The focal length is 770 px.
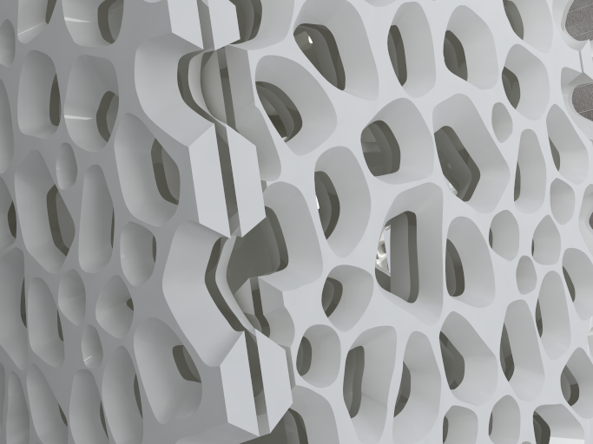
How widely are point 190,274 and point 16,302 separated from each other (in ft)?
2.21

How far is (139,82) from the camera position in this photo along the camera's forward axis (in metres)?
1.13

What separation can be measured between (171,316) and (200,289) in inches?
2.3

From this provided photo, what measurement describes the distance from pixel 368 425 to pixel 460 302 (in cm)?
30

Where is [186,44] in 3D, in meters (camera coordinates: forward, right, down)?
(1.08, -0.15, -0.25)

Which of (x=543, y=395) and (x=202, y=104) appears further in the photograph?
(x=543, y=395)

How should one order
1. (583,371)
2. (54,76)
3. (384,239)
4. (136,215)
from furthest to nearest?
1. (384,239)
2. (583,371)
3. (54,76)
4. (136,215)

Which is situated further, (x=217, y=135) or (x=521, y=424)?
(x=521, y=424)

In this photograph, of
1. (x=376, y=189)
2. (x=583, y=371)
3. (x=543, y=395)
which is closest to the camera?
(x=376, y=189)

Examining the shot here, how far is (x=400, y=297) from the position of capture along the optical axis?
1438 millimetres

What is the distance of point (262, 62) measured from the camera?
1172 mm

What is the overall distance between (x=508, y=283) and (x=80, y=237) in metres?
0.81

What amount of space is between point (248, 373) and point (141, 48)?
19.3 inches

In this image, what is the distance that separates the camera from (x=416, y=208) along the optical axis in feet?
4.67

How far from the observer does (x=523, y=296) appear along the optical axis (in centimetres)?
154

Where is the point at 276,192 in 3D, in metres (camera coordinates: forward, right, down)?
(1.17, -0.03, -0.04)

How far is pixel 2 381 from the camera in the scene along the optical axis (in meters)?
1.69

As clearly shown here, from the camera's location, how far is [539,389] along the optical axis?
5.07 ft

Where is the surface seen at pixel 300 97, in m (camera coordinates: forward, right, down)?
(1.25, 0.01, -0.20)

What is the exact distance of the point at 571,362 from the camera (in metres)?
1.70

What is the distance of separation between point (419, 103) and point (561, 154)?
0.56 m

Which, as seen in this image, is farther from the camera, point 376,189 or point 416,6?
point 416,6

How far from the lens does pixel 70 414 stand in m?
1.38
